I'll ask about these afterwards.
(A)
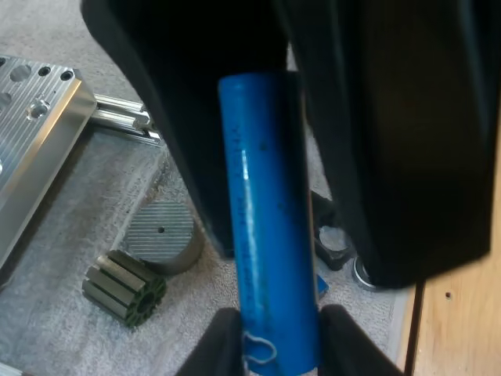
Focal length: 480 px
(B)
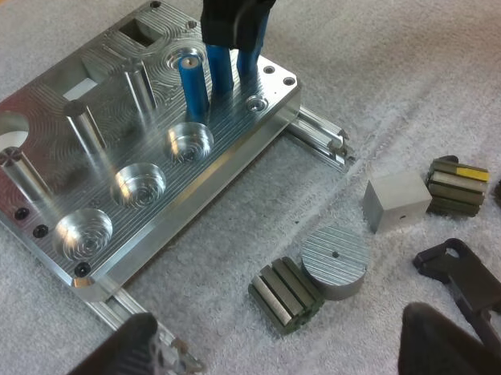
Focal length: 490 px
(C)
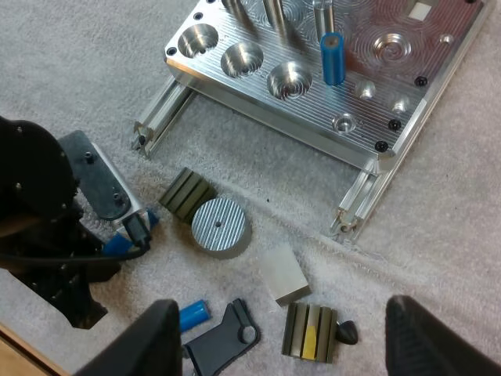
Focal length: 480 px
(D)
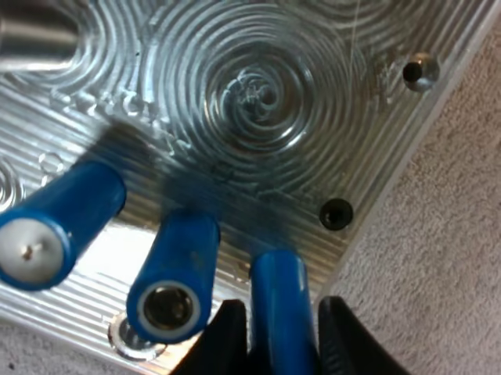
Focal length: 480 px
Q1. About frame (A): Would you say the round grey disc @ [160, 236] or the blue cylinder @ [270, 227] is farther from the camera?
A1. the round grey disc

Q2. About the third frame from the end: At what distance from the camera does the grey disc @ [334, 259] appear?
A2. 34.5 centimeters

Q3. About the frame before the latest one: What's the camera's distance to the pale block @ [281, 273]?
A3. 38.6 centimeters

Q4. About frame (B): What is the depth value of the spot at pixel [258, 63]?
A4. 41.4 centimeters

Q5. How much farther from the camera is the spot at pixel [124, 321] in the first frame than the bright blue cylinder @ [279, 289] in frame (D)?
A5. 18.4 centimeters

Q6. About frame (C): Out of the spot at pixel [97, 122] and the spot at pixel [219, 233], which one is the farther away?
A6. the spot at pixel [97, 122]

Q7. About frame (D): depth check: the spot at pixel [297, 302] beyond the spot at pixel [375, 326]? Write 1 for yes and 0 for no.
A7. 0

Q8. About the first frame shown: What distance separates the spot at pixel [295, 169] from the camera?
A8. 7.7 centimeters

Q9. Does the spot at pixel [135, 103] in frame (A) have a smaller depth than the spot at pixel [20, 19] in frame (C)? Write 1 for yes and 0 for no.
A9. 1

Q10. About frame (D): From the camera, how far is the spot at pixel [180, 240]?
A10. 11.9 centimeters

